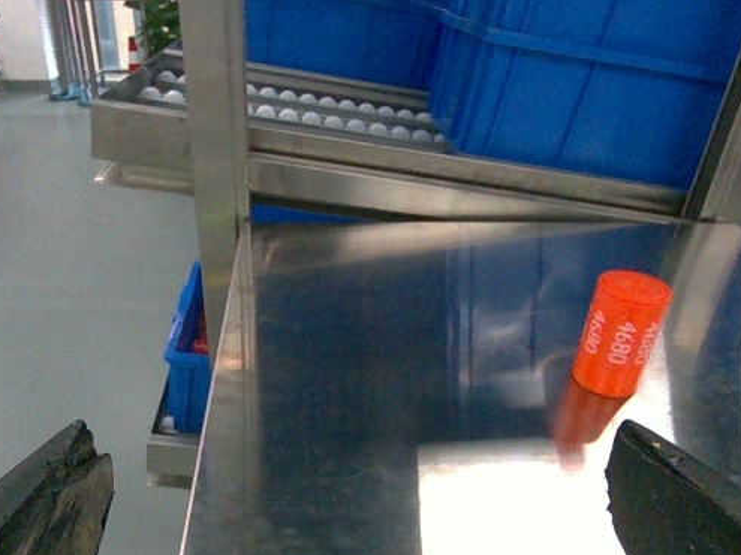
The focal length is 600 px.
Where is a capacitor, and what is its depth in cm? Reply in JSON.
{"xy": [618, 332], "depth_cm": 41.8}
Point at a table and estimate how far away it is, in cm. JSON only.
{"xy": [321, 373], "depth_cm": 47.4}
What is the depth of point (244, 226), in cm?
72.7
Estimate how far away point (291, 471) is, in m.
0.379
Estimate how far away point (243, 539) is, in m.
0.333
